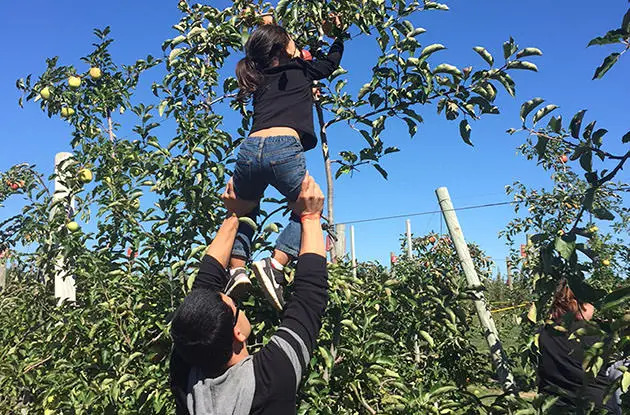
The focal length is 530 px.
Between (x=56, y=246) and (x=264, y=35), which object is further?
(x=56, y=246)

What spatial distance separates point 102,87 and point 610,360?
3.21 metres

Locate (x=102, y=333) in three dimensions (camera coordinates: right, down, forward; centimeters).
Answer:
(-99, 59, 245)

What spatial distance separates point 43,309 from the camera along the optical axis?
3314 mm

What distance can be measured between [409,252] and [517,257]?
1944 millimetres

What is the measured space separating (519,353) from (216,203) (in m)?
1.57

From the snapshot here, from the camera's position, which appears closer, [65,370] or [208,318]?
[208,318]

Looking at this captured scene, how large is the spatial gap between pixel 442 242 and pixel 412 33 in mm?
6794

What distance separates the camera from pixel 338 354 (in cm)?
193

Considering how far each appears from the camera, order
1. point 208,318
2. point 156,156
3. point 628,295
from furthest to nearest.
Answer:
point 156,156, point 208,318, point 628,295

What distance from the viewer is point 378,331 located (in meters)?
2.05

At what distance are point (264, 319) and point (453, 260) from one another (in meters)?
4.60

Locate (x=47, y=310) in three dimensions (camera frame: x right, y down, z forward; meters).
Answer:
(-1.66, 0.64, 3.26)

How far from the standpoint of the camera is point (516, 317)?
6.47 ft

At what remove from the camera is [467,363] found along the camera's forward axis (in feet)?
8.93

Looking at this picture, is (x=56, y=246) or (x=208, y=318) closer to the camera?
(x=208, y=318)

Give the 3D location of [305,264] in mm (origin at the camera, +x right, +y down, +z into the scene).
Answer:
(-30, 179, 1648)

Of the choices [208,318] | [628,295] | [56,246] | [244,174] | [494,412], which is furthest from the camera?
[56,246]

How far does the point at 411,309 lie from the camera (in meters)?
2.13

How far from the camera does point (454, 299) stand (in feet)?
6.79

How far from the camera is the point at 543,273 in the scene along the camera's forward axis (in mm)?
1271

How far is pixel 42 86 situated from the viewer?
11.4 ft

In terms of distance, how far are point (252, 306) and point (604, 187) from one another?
1.29 m
